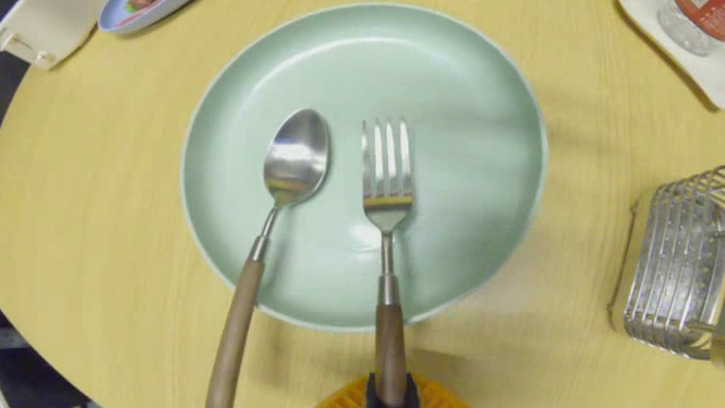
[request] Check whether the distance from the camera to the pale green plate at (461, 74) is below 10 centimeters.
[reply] No
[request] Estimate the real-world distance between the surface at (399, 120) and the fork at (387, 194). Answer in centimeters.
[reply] 5.1 centimeters
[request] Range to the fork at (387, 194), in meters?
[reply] 0.178 meters
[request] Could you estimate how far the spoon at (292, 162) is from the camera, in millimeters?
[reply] 193 millimeters
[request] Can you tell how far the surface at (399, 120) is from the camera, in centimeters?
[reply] 19.3 centimeters
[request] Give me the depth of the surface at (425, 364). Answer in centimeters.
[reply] 16.8 centimeters
